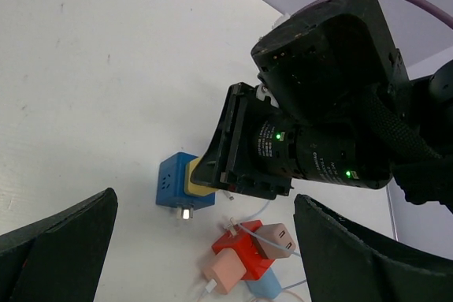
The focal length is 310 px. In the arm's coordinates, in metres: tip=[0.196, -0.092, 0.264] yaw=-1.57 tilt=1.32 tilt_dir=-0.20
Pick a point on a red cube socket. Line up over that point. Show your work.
Red cube socket: pixel (242, 243)
Going straight down, the gripper lands at: (74, 243)
Offset right in the image ≈ 0.192 m
Offset up in the image ≈ 0.011 m
Image right, in the arm's axes = (cos(yaw), sin(yaw)) = (cos(-1.57), sin(-1.57)) = (0.001, -1.000)
Image up, in the arm's axes = (-sin(yaw), cos(yaw)) = (1.000, 0.001)
Move = offset right × image right + offset up × image up = 0.192 × (0.001, -1.000) + 0.011 × (1.000, 0.001) = (0.011, -0.192) m
New position = tip + move = (0.196, -0.092) + (0.011, -0.192) = (0.207, -0.284) m
Distance to move = √(0.011² + (-0.192)²) = 0.192 m
Already lined up (within 0.02 m)? 0.192 ≥ 0.02, so no
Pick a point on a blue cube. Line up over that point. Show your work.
Blue cube: pixel (172, 195)
Going straight down, the gripper lands at: (74, 243)
Offset right in the image ≈ 0.094 m
Offset up in the image ≈ 0.061 m
Image right, in the arm's axes = (cos(yaw), sin(yaw)) = (cos(-1.57), sin(-1.57)) = (0.001, -1.000)
Image up, in the arm's axes = (-sin(yaw), cos(yaw)) = (1.000, 0.001)
Move = offset right × image right + offset up × image up = 0.094 × (0.001, -1.000) + 0.061 × (1.000, 0.001) = (0.061, -0.094) m
New position = tip + move = (0.196, -0.092) + (0.061, -0.094) = (0.257, -0.186) m
Distance to move = √(0.061² + (-0.094)²) = 0.112 m
Already lined up (within 0.02 m)? 0.112 ≥ 0.02, so no
